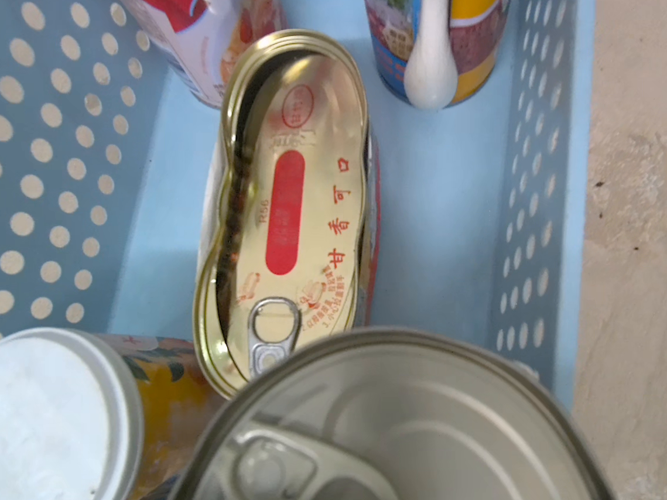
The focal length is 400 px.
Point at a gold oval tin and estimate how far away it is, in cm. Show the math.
Location: (290, 208)
Opposite edges: (214, 205), (376, 228)
Size in the image = √((376 − 214)² + (228 − 205)²) = 164 px
Physical size ≈ 6.9 cm
Distance = focal length × physical size ÷ size in the image = 400 × 6.9 ÷ 164 = 16.8 cm
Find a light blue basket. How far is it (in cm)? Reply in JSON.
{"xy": [38, 177], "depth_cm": 16.4}
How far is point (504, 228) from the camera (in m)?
0.19
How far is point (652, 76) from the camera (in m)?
0.21
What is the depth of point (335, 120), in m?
0.17
